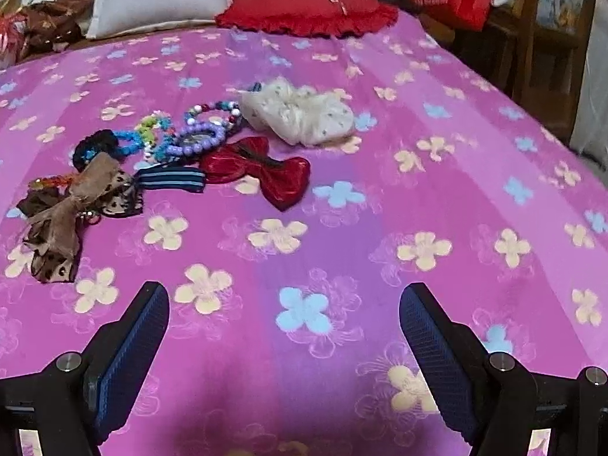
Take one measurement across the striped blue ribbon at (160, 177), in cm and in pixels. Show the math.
Real size: about 6.6 cm
Opposite edges: (133, 176), (205, 180)
Apparent size = sqrt((205 - 133)^2 + (180 - 176)^2) = 72 px
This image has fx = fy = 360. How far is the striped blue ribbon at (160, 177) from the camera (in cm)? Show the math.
Depth = focal length * real size / apparent size = 360 * 6.6 / 72 = 33.0 cm
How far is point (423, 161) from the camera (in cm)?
35.6
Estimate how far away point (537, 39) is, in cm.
84.3
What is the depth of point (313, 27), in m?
0.66
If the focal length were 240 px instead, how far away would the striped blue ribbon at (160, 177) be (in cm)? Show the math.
Depth = focal length * real size / apparent size = 240 * 6.6 / 72 = 22.0 cm
